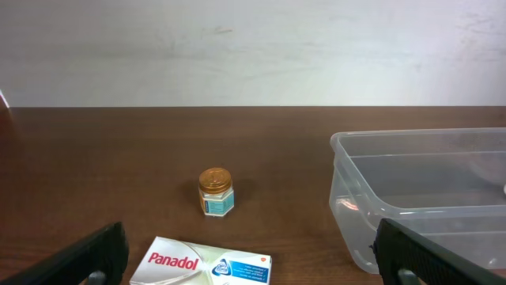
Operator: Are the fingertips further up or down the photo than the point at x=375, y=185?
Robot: down
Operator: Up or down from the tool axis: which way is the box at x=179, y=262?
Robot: down
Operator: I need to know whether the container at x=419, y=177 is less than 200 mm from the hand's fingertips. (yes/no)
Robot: no
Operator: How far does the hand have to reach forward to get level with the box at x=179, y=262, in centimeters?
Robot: about 9.4 cm
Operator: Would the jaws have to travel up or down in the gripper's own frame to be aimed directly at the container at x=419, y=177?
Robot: down
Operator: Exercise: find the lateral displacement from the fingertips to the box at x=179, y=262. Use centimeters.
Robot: left by 6.8 cm
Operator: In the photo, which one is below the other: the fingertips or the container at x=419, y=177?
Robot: the fingertips
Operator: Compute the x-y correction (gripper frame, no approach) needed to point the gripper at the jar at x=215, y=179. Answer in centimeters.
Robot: left by 4.6 cm, then down by 10.2 cm
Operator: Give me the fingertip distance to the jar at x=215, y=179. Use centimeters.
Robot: about 21.8 cm
